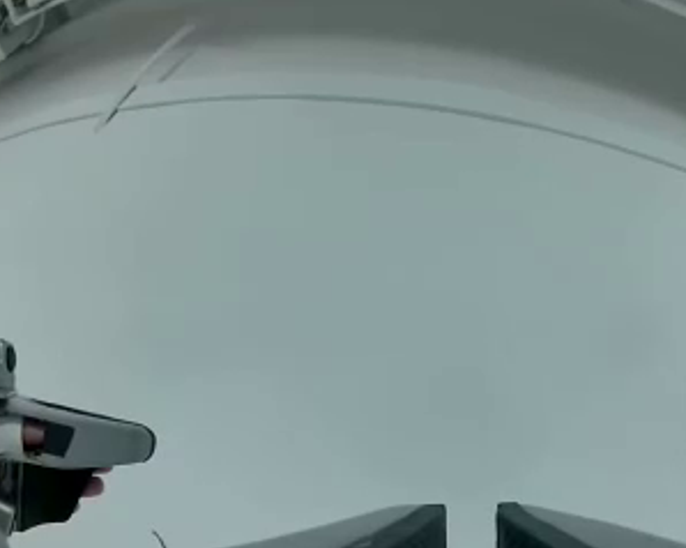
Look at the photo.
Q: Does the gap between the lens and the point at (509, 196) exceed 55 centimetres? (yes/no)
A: yes
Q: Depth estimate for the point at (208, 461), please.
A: roughly 57.2 centimetres
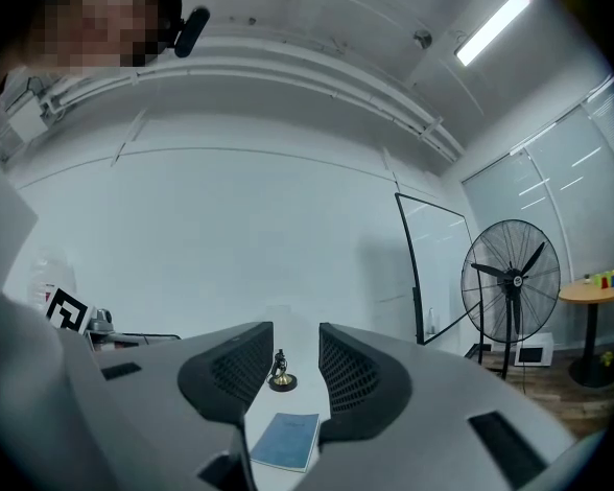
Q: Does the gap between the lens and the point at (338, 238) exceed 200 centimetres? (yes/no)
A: no
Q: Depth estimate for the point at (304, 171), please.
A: roughly 115.6 centimetres
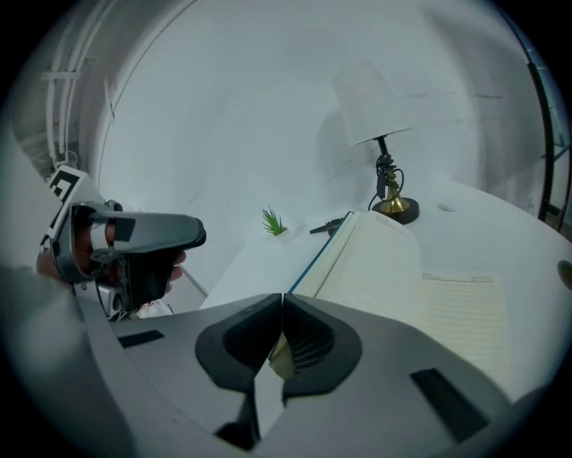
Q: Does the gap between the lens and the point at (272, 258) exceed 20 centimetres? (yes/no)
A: yes
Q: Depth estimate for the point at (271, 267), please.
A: roughly 37.5 centimetres
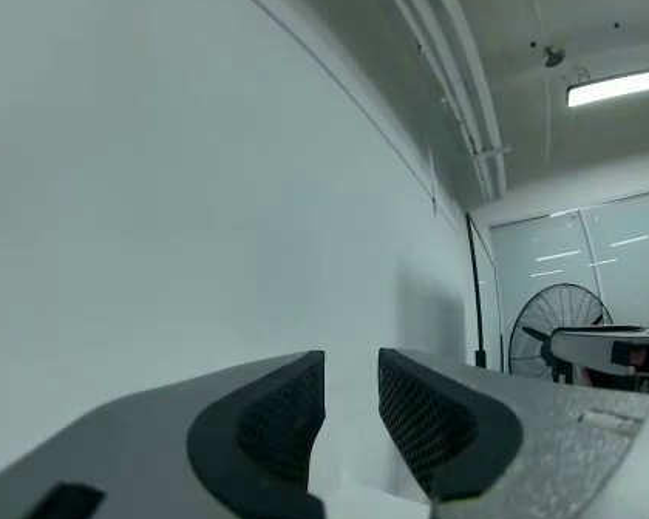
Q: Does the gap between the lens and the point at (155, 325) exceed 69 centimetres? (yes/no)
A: no
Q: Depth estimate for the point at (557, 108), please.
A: roughly 172.3 centimetres
